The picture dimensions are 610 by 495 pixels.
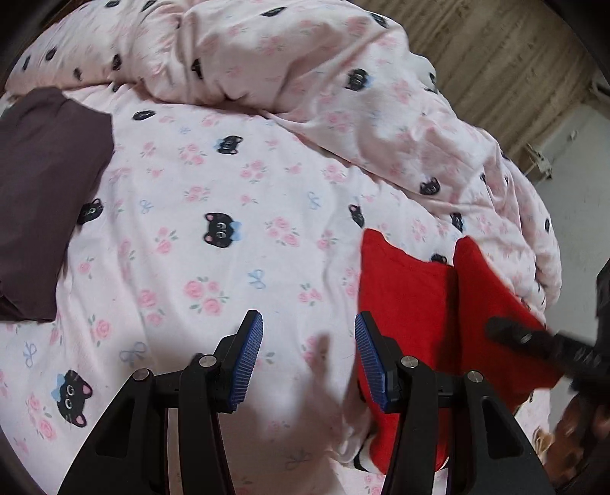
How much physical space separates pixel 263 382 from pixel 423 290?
0.168 meters

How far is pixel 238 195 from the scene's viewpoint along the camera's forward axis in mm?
199

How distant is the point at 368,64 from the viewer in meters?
0.187

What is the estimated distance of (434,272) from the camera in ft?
0.729

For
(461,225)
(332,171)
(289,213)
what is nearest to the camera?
(289,213)

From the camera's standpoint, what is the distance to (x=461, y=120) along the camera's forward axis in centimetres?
132.0

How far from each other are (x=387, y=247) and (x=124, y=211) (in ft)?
0.799

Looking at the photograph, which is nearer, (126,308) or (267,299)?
(126,308)

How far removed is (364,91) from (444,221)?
0.200 meters

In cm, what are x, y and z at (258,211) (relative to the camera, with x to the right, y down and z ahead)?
(-4.1, -3.9, 20.0)

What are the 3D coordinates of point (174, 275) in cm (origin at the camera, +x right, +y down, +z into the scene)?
(-8.8, 1.3, 13.7)

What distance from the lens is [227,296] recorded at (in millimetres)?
148

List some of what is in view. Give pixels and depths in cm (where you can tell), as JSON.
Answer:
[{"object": "red shirt", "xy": [412, 297], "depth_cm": 19.9}, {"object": "folded dark purple garment", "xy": [46, 183]}, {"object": "bed sheet", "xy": [214, 183], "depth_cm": 19.7}, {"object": "wooden floor", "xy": [496, 57]}]

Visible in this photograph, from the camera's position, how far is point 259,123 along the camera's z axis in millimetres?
245

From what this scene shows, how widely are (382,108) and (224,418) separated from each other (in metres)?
0.298

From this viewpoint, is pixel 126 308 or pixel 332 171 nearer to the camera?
pixel 126 308

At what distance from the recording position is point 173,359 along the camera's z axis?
0.106 meters

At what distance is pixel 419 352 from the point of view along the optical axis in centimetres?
16.7
